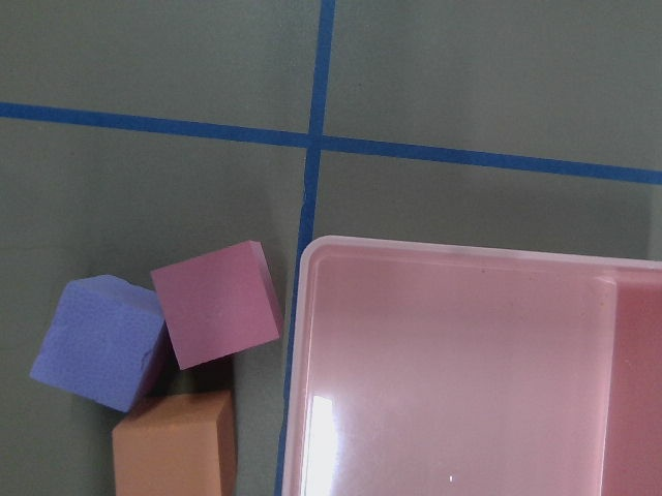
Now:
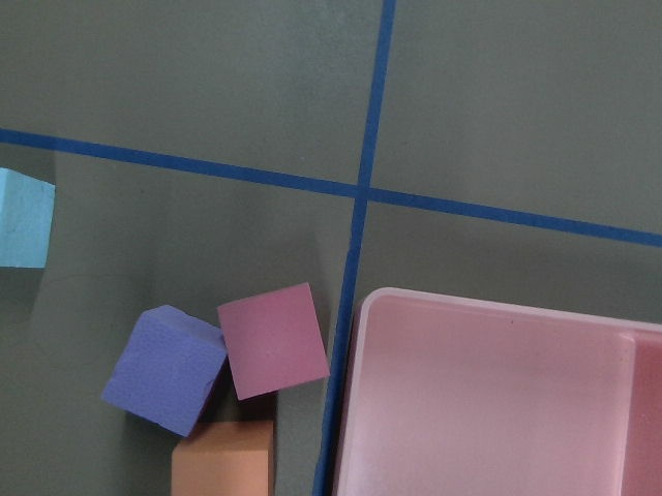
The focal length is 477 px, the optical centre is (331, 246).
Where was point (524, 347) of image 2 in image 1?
[497, 298]
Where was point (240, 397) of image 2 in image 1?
[182, 367]
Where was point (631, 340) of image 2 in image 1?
[612, 283]
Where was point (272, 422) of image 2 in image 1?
[229, 391]
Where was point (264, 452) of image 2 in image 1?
[213, 424]
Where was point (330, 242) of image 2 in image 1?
[281, 197]
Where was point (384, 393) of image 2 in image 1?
[348, 355]
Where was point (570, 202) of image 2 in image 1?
[541, 139]
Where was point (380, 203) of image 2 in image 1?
[334, 151]
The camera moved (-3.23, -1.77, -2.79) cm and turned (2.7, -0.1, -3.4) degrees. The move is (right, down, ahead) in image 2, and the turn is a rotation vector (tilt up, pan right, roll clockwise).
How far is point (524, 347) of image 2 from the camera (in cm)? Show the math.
In image 1: (497, 298)
Lens distortion: small
With the camera's turn undone = (497, 298) rotated by (-2.7, 0.1, 3.4) degrees = (495, 331)
Disparity in x = 495 - 524 = -29 px
Pixels from centre = 495 - 331 = 164 px
Depth = (focal length * move right - pixels from centre * move ahead) / disparity = (477 * (-3.23) - 164 * (-2.79)) / (-29) = (-1540.71 - (-457.56)) / (-29) = -1083.15 / (-29) = 37.4 cm
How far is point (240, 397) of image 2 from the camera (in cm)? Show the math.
In image 1: (182, 367)
Lens distortion: small
With the camera's turn undone = (182, 367) rotated by (-2.7, 0.1, 3.4) degrees = (173, 382)
Disparity in x = 173 - 240 = -67 px
Pixels from centre = 173 - 331 = -158 px
Depth = (focal length * move right - pixels from centre * move ahead) / disparity = (477 * (-3.23) - (-158) * (-2.79)) / (-67) = (-1540.71 - 440.82) / (-67) = -1981.53 / (-67) = 29.6 cm
